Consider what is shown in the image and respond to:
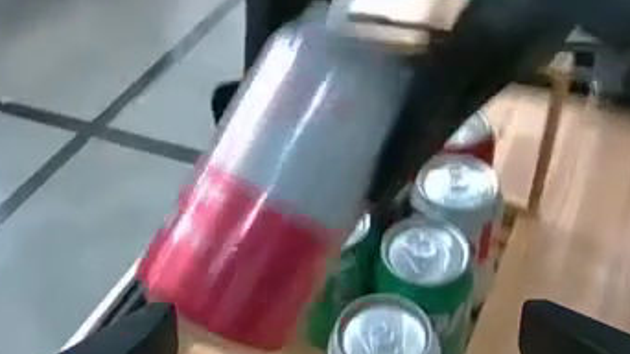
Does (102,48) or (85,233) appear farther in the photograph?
(102,48)

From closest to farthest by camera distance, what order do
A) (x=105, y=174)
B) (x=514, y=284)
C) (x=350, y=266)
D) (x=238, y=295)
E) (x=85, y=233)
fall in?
(x=238, y=295), (x=350, y=266), (x=514, y=284), (x=85, y=233), (x=105, y=174)

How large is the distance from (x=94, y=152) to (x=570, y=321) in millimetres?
2202

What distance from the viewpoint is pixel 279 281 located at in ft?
0.65

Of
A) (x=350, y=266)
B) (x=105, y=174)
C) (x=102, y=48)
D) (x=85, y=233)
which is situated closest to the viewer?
(x=350, y=266)

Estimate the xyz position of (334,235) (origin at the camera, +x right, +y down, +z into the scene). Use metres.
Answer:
(0.007, 0.020, 0.205)

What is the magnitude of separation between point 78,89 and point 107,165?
1.939 ft

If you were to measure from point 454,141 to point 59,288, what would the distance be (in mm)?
1492

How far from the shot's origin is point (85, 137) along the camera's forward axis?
2206mm

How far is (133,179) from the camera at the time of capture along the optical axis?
6.519 feet

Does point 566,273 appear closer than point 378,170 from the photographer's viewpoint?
No

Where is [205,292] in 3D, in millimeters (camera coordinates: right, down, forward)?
(-37, 38, 196)

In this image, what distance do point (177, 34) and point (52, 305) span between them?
151.8 cm

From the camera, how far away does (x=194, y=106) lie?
2299 millimetres

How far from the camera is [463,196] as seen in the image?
41.0 cm

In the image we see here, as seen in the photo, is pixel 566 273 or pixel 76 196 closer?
pixel 566 273

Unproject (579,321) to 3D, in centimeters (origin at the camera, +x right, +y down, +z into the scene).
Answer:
(4.2, 2.3, 9.3)

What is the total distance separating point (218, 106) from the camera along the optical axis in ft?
2.32

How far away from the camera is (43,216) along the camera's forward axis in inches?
74.48

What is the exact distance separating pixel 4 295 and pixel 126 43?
143.9cm

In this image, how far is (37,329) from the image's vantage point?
1.54 metres

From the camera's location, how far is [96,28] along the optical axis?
288.0 cm

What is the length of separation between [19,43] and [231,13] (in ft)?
3.37
